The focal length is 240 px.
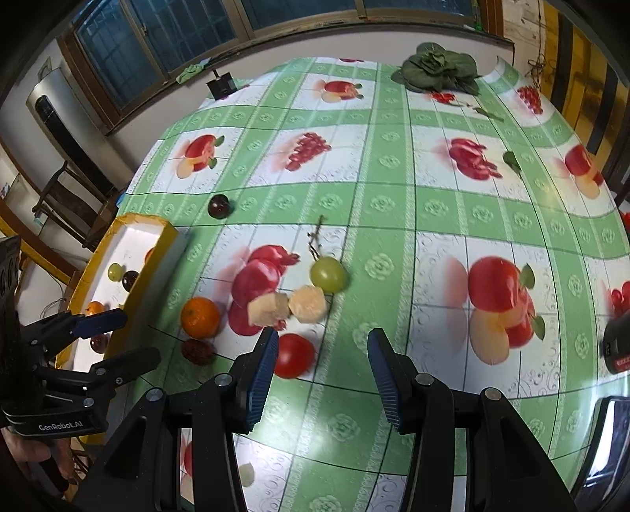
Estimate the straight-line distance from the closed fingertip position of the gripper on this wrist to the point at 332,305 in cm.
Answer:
5.8

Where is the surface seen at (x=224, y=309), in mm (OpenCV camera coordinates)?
(-88, 35, 206)

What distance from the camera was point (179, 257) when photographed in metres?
0.25

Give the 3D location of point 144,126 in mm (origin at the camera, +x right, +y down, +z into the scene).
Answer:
(-1276, -1045, 1163)

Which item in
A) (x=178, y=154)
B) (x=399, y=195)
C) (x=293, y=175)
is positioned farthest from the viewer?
(x=178, y=154)

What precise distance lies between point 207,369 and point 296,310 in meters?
0.10

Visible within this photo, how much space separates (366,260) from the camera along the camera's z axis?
0.20m

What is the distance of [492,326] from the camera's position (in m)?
0.15

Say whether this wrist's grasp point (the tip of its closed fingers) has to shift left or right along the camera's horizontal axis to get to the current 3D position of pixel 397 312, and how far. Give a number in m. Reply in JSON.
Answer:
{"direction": "right", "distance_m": 0.055}

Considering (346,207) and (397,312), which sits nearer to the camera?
(397,312)

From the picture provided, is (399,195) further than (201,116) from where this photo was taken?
No

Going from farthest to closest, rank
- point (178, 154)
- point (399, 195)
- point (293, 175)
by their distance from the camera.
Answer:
point (178, 154) → point (293, 175) → point (399, 195)

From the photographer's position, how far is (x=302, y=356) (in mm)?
149

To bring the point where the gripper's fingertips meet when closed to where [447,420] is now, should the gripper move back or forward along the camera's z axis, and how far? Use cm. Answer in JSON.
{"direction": "back", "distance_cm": 7.4}

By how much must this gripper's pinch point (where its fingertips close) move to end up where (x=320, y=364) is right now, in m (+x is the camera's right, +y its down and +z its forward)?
(-0.002, 0.031, 0.037)

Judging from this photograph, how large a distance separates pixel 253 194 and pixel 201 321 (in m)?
0.16

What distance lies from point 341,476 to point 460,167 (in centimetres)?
31.5

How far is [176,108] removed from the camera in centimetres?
109.3

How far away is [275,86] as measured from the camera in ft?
1.19

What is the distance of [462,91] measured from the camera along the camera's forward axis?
1.072ft

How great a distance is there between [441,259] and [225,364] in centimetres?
19.9

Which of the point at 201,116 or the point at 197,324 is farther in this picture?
the point at 201,116

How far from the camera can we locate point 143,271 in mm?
199

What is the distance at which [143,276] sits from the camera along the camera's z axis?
201 millimetres

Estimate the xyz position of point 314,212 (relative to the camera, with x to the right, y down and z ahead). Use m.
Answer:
(-0.007, -0.057, 0.235)

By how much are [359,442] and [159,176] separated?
1.499 ft

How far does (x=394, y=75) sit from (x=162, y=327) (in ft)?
1.96
